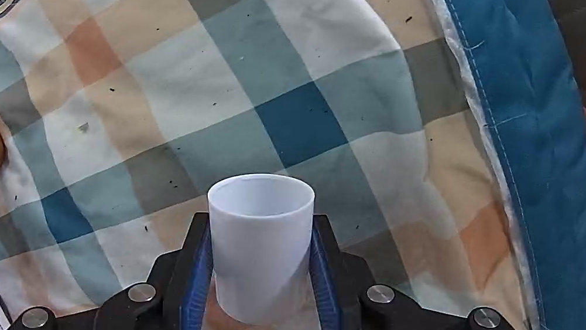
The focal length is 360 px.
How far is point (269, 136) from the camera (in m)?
0.154
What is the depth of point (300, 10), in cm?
13.4
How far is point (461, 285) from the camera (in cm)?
13.1
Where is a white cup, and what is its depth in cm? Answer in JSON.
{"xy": [270, 269], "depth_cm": 10.0}
